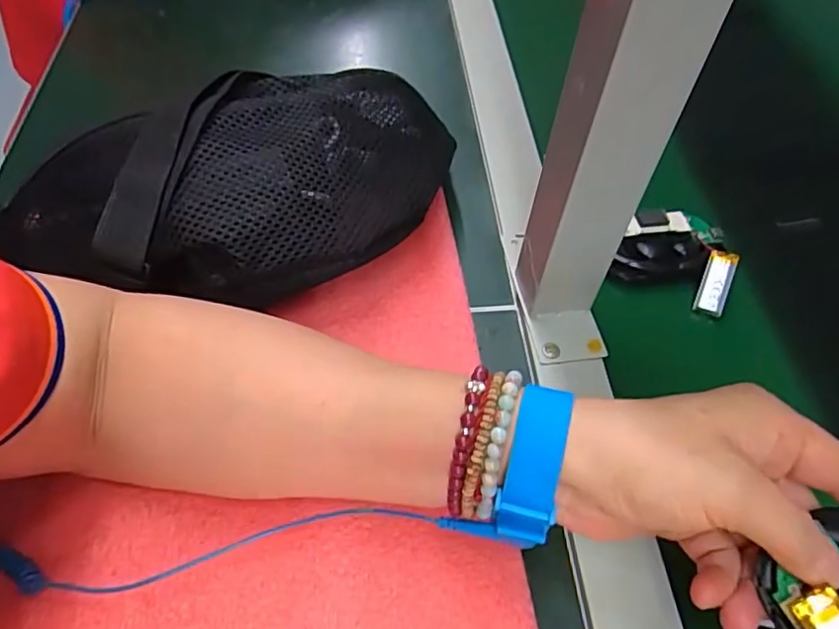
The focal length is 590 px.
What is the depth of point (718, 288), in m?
0.365
